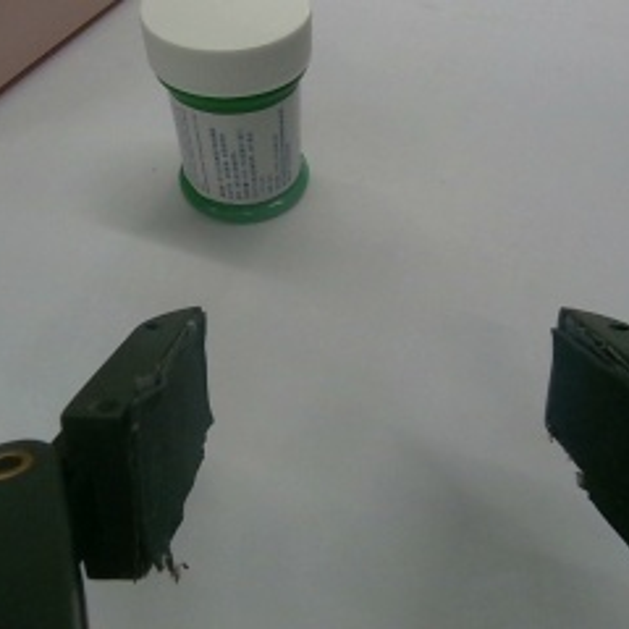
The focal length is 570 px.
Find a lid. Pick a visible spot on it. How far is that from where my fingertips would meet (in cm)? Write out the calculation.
Where the fingertips would meet: at (374, 347), depth ≈ 11.2 cm
Lid: at (226, 45), depth ≈ 12.5 cm
Ahead = object depth - fingertip depth = 12.5 - 11.2 = 1.3 cm
Right of the fingertips ≈ -3.1 cm
Down from the fingertips ≈ -6.5 cm
Straight-line distance = sqrt(ahead^2 + right^2 + down^2) = sqrt(1.3^2 + (-3.1)^2 + (-6.5)^2) = 7.3 cm
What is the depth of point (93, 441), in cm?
6.4
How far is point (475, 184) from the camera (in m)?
0.18
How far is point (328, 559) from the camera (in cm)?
11.9
